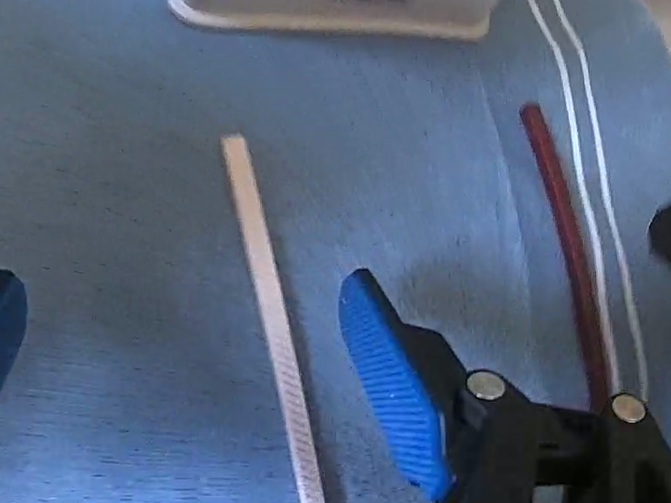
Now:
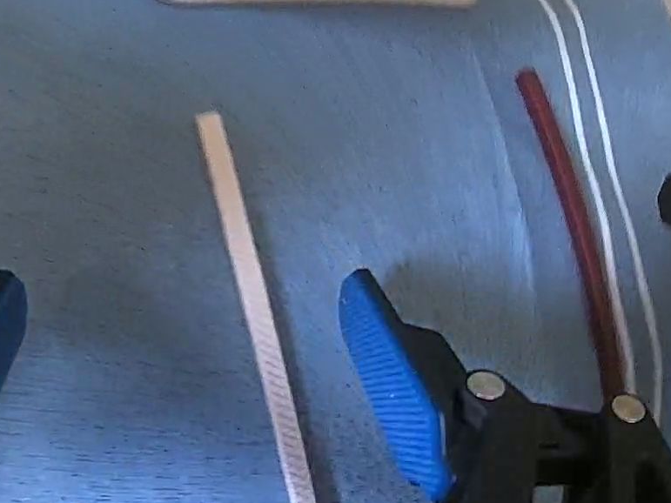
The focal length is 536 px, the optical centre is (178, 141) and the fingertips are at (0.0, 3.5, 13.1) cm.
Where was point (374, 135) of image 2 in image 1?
[387, 163]
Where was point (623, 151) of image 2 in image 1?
[618, 184]
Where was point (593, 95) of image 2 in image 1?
[593, 129]
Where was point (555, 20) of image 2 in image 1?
[560, 56]
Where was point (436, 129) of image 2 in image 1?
[444, 159]
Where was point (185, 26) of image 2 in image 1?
[211, 50]
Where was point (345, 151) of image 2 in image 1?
[359, 177]
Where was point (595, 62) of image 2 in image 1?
[596, 97]
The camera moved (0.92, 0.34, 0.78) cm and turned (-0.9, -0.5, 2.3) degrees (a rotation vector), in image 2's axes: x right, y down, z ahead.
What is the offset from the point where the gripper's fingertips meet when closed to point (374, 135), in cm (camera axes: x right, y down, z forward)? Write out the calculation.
Match in image 1: (387, 163)
Lens distortion: too large to triangulate
Depth ~ 15.4 cm
Right of the camera ~ 5.9 cm
Down from the camera ~ -0.2 cm
Offset = (right, down, depth) - fingertips = (5.9, -0.2, 15.4) - (0.0, 3.5, 13.1) = (5.9, -3.7, 2.3) cm
Between the fingers? no
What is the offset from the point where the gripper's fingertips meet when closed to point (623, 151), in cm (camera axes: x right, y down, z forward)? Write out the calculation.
Match in image 1: (618, 184)
Lens distortion: too large to triangulate
Depth ~ 14.7 cm
Right of the camera ~ 16.4 cm
Down from the camera ~ 0.4 cm
Offset = (right, down, depth) - fingertips = (16.4, 0.4, 14.7) - (0.0, 3.5, 13.1) = (16.4, -3.1, 1.6) cm
Between the fingers? no
